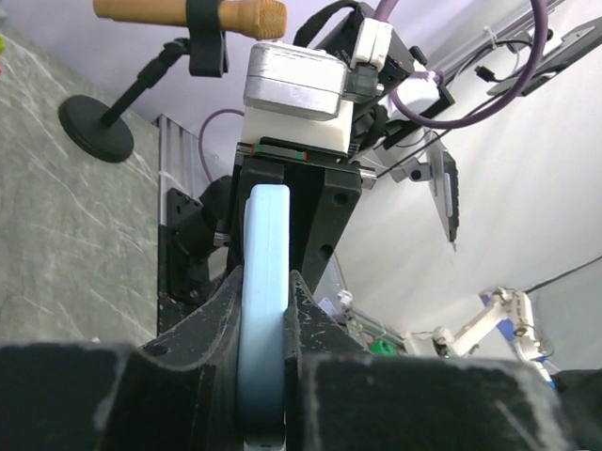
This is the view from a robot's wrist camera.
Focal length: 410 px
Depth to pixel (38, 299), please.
roughly 0.371 m

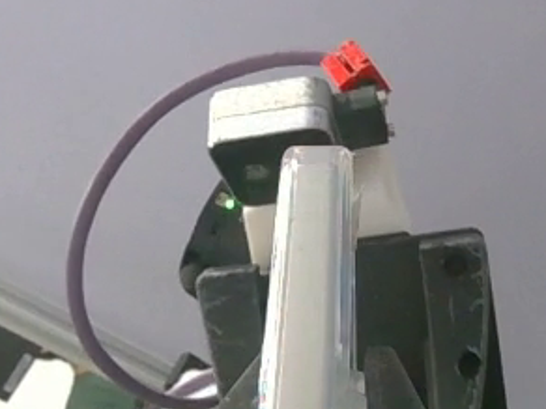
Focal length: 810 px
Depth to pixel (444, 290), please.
roughly 0.260 m

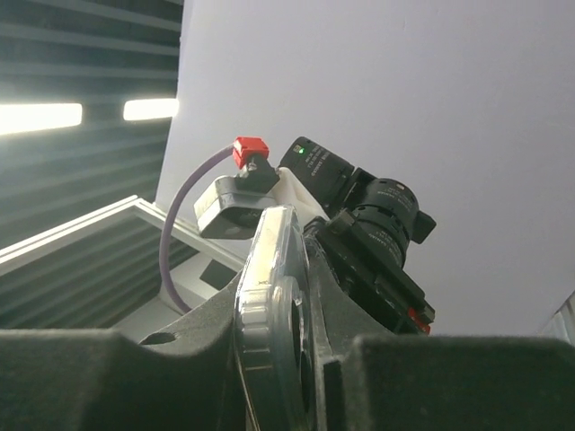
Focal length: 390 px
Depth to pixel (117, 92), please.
roughly 2.678 m

